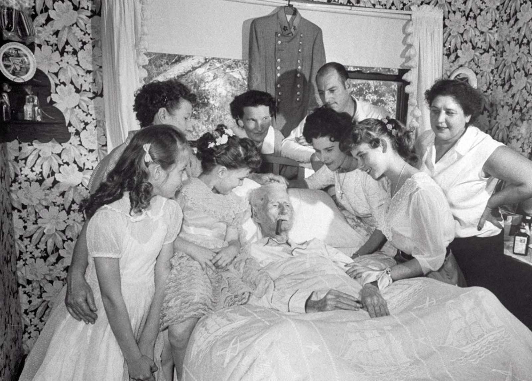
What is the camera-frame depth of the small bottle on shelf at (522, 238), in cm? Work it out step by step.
Opposite edges: (523, 221), (519, 255)
True span across the view ≈ 18.2 cm
Span in pixels = √((523 − 519)² + (255 − 221)²) = 34 px
Focal length ≈ 440 px
Distance = focal length × true span ÷ span in pixels = 440 × 18.2 ÷ 34 = 235.5 cm
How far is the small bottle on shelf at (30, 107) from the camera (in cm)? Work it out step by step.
Opposite edges: (30, 94), (28, 120)
True span across the view ≈ 14.4 cm
Span in pixels = √((30 − 28)² + (120 − 94)²) = 26 px
Distance = focal length × true span ÷ span in pixels = 440 × 14.4 ÷ 26 = 243.7 cm
